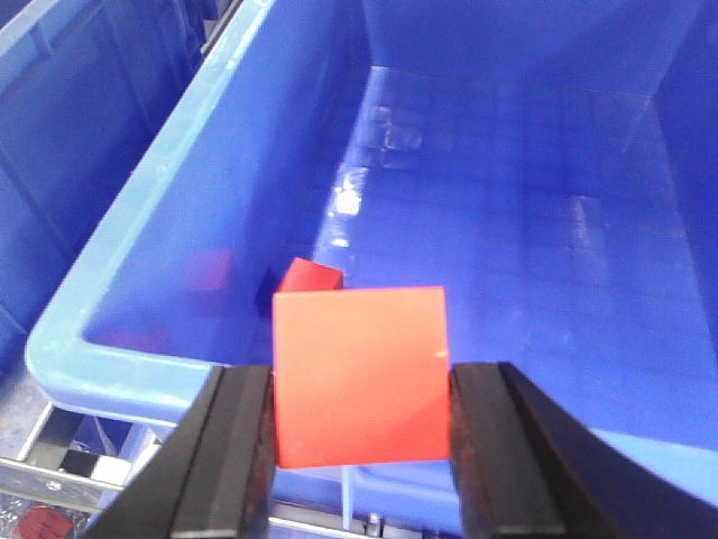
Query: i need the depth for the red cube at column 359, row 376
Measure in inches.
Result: I'd estimate 4.2 in.
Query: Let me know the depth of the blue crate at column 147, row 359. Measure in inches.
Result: Depth: 7.5 in.
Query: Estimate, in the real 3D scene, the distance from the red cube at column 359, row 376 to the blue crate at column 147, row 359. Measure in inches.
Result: ~4.4 in
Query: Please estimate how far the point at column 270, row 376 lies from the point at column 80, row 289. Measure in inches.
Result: I'd say 5.3 in.
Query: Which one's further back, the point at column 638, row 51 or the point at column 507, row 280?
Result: The point at column 638, row 51 is the more distant one.
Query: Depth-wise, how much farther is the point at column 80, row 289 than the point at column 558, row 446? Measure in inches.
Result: The gap is 5.2 in.
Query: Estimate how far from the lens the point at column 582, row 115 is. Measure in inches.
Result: Close to 21.1 in.
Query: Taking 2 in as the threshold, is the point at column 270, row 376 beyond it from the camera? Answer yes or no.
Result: Yes.
